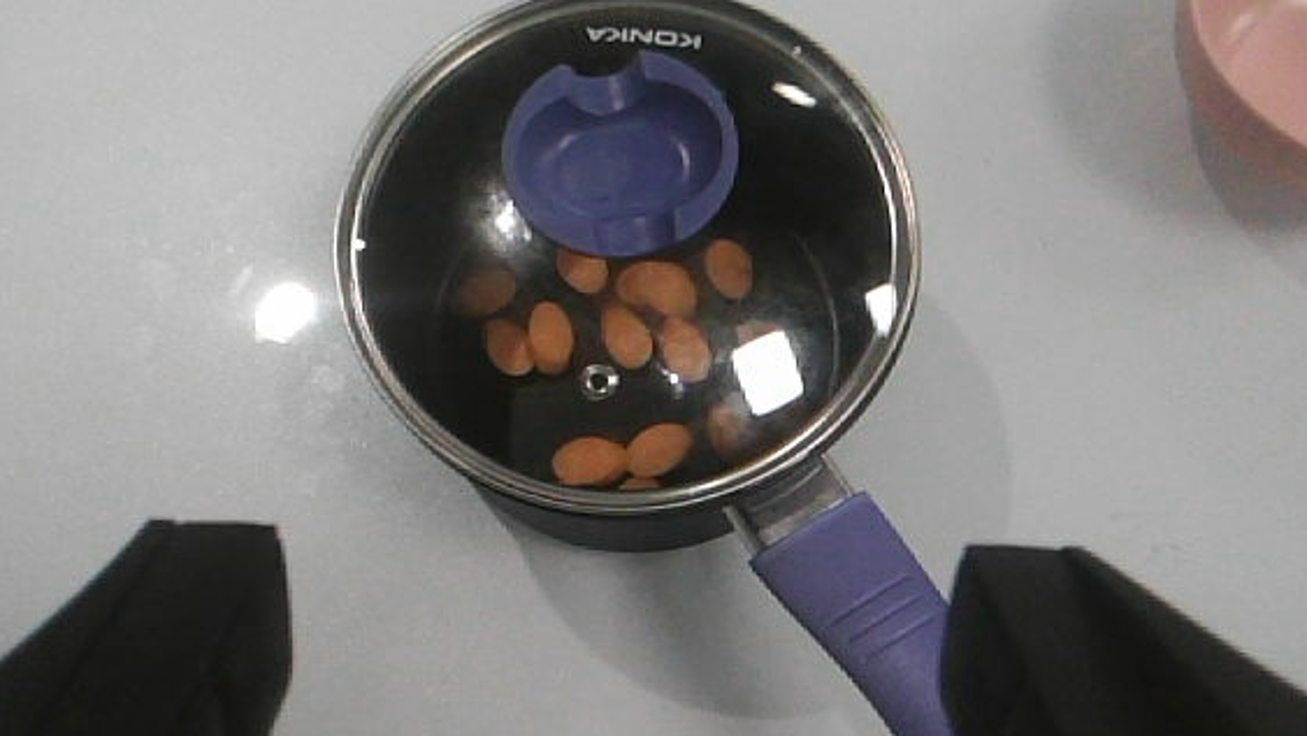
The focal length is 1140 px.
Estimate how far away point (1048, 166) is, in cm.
44.0
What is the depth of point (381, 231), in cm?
35.1
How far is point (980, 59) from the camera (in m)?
0.458
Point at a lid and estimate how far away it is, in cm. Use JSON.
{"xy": [625, 251], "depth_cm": 28.9}
